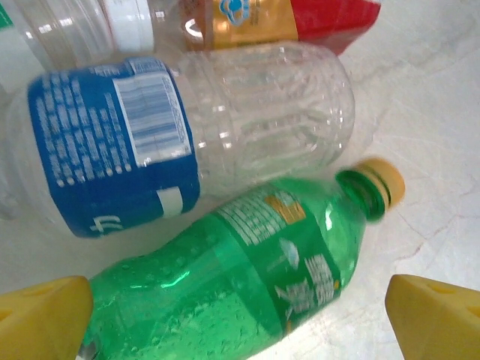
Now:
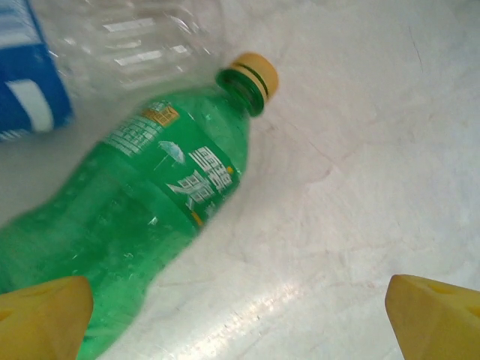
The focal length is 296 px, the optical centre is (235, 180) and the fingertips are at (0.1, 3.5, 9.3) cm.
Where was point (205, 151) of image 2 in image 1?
[319, 260]
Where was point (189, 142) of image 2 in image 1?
[307, 247]
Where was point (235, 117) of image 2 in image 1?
[352, 221]
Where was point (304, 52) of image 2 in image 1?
[400, 119]
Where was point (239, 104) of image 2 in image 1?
[355, 204]
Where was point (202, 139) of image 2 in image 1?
[320, 246]
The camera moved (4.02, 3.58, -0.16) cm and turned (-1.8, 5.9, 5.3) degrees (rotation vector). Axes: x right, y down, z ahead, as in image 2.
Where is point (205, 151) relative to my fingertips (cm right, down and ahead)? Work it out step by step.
In image 1: (319, 260)
Lens distortion: small
Without the rotation = (319, 260) rotated by (1.8, -5.9, -5.3) degrees = (293, 242)
Disparity in y = 242 − 151 = 91 px
Pixels from centre = 242 − 180 = 62 px
Depth = (focal length × move down − pixels from centre × move ahead) / disparity = (296 × 3.58 − 62 × (-0.16)) / 91 = (1059.68 − (-9.92)) / 91 = 1069.6 / 91 = 11.8 cm
Right of the camera = (x − centre x) × depth / focal length = (205 − 235) × 11.8 / 296 = -1.2 cm
Down from the camera = (y − centre y) × depth / focal length = (151 − 180) × 11.8 / 296 = -1.2 cm
Offset = (right, down, depth) − fingertips = (-1.2, -1.2, 11.8) − (0.1, 3.5, 9.3) = (-1.3, -4.7, 2.5) cm
Between the fingers? no
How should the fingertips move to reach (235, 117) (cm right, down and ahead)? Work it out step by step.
In image 1: (352, 221)
Lens distortion: small
Without the rotation = (352, 221) rotated by (1.8, -5.9, -5.3) degrees = (320, 201)
Disparity in x = 320 − 235 = 85 px
Pixels from centre = 320 − 235 = 85 px
Depth = (focal length × move right − pixels from centre × move ahead) / disparity = (296 × 4.02 − 85 × (-0.16)) / 85 = (1189.92 − (-13.6)) / 85 = 1203.52 / 85 = 14.2 cm
Right of the camera = (x − centre x) × depth / focal length = (235 − 235) × 14.2 / 296 = 0.0 cm
Down from the camera = (y − centre y) × depth / focal length = (117 − 180) × 14.2 / 296 = -3.0 cm
Offset = (right, down, depth) − fingertips = (0.0, -3.0, 14.2) − (0.1, 3.5, 9.3) = (-0.1, -6.5, 4.9) cm
Between the fingers? no
